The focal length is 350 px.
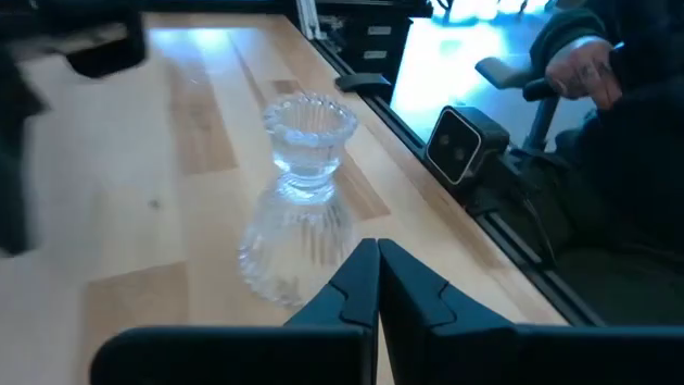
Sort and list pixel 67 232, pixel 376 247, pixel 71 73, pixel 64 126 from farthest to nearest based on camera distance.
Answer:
1. pixel 71 73
2. pixel 64 126
3. pixel 67 232
4. pixel 376 247

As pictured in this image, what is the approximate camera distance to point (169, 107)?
321 millimetres

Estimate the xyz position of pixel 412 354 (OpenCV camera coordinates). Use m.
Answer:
(0.014, 0.032, 0.068)

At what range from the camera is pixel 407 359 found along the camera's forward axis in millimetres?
72

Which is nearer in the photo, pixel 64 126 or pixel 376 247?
pixel 376 247

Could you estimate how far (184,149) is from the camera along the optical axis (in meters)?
0.275

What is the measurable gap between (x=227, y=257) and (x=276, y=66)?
0.285 m

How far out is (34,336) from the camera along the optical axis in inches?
6.23

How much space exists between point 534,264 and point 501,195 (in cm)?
5.2

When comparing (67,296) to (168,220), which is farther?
(168,220)

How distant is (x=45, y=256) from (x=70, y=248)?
11 mm

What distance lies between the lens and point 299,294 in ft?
0.622

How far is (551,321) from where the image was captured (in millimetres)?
193

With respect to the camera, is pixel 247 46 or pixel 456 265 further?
pixel 247 46

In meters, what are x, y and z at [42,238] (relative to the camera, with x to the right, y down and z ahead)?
(-0.169, 0.026, 0.198)

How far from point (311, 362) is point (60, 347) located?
17.9cm

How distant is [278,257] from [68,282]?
0.107 m

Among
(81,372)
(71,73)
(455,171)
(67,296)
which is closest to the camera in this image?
(81,372)

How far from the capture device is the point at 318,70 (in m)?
0.425

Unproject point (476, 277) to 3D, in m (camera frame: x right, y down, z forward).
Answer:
(0.081, 0.052, 0.210)

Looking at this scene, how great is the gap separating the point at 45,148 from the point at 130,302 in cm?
16.4

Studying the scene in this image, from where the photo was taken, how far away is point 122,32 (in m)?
0.184

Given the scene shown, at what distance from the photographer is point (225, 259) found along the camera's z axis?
201 mm
